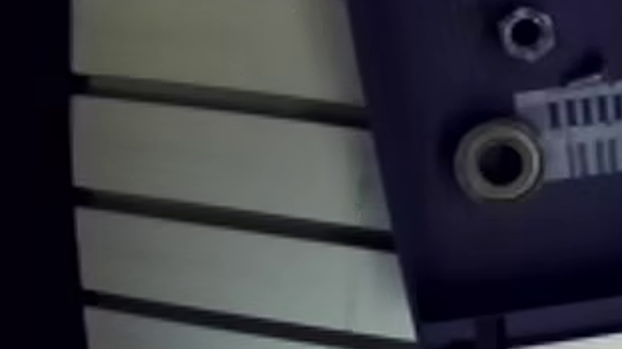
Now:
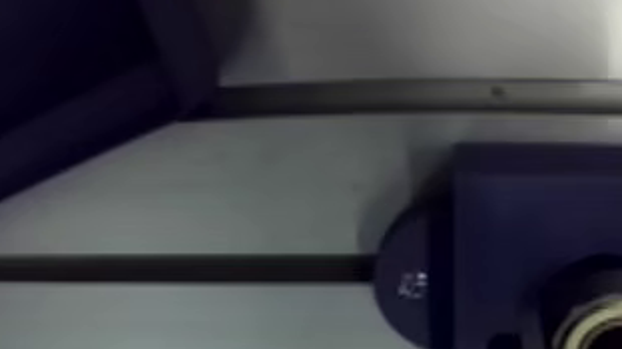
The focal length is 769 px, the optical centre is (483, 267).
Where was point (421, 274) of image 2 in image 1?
out of view
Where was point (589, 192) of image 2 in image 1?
out of view
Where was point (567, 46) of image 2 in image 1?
out of view
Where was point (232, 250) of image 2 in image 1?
out of view
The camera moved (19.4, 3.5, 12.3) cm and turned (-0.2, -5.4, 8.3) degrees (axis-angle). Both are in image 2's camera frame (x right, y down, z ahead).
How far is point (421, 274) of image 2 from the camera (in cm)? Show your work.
In image 1: out of view, so can't triangulate
Estimated depth ≈ 20.4 cm
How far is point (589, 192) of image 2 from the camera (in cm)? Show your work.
In image 1: out of view, so can't triangulate
Estimated depth ≈ 17.8 cm
